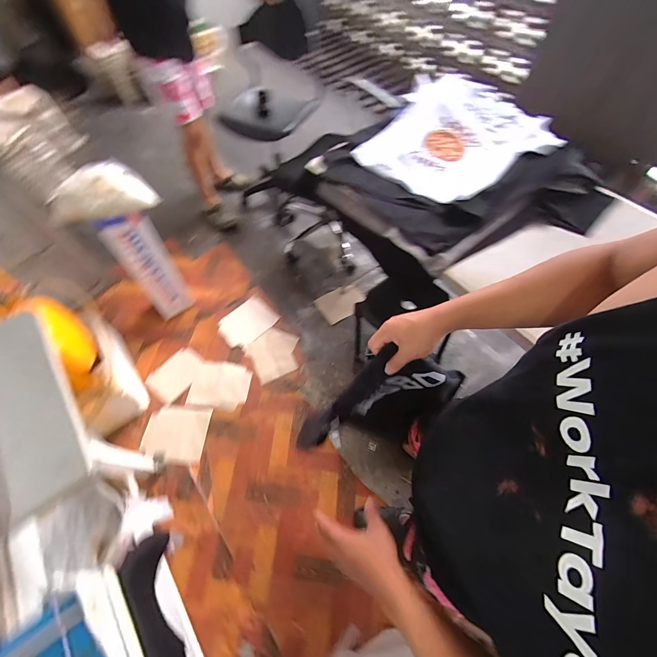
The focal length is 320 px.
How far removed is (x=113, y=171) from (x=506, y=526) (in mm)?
1519

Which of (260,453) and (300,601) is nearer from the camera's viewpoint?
(300,601)

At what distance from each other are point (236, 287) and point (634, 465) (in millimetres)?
2020

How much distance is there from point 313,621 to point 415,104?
1883 mm

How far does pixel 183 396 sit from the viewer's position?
154.8cm

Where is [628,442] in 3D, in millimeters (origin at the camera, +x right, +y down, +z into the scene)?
(188, 71, 201)

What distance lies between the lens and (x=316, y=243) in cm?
207.5

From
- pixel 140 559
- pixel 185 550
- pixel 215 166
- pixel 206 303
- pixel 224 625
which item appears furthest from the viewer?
pixel 215 166

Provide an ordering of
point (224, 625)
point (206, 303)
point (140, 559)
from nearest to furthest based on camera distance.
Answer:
point (140, 559)
point (224, 625)
point (206, 303)

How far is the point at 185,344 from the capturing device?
1698 mm

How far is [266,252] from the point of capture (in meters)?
2.20

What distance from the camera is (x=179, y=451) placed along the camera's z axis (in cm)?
140.2

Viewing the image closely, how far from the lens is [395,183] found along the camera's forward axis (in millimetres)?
1031

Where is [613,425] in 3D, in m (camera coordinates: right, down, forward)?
(0.189, 0.064, 0.211)

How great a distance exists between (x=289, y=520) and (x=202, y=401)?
0.66 m

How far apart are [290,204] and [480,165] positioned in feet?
4.09

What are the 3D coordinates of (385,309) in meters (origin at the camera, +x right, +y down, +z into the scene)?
(0.210, -0.071, 1.187)

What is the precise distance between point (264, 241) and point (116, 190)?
1023mm

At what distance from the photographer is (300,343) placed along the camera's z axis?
1.69m

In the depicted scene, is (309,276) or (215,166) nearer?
(309,276)

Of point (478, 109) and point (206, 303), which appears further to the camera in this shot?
point (206, 303)

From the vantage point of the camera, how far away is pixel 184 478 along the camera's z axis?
1369 millimetres

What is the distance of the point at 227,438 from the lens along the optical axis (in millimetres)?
1430
